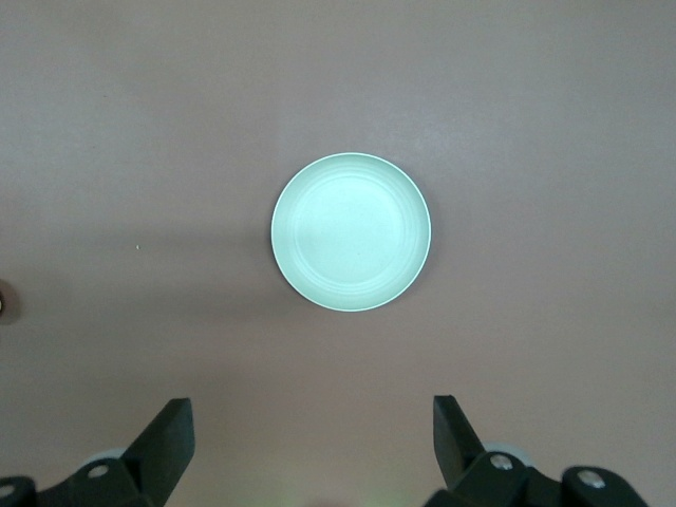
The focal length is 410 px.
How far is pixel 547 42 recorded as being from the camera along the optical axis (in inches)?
21.51

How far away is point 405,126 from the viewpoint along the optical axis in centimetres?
56.7

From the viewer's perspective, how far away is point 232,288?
2.004 ft

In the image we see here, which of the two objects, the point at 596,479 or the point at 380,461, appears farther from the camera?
the point at 380,461

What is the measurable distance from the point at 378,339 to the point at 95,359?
442 millimetres

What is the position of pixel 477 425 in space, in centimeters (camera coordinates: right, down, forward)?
(21.8, 27.0, 64.5)

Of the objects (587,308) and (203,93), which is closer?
(203,93)

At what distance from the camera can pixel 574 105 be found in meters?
0.560

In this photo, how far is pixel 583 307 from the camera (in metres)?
0.611

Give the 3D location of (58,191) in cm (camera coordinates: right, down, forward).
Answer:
(-41.0, -9.2, 58.8)

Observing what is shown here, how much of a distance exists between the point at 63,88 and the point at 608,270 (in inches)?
32.43

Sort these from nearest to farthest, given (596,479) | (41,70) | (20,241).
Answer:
(596,479)
(41,70)
(20,241)

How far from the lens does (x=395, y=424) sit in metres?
0.647

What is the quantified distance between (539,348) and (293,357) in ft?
1.239

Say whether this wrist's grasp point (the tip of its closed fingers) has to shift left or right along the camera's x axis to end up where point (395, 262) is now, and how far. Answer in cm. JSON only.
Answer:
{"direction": "right", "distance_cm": 9.0}

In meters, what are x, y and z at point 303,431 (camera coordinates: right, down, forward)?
(-0.059, 0.282, 0.651)

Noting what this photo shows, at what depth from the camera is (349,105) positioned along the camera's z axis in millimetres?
563

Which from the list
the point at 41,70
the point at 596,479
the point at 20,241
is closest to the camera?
the point at 596,479

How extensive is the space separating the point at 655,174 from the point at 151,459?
27.60 inches

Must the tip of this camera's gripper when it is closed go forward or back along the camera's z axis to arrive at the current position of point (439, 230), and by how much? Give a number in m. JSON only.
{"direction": "forward", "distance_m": 0.429}

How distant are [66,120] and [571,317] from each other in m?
0.791

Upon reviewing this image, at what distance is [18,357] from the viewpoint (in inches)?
24.93

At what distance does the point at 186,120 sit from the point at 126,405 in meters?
0.451

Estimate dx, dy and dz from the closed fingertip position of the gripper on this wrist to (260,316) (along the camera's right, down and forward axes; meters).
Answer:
(-0.110, 0.033, 0.454)

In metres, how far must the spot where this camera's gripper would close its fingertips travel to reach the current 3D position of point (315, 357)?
0.476

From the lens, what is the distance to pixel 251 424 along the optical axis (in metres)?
0.649
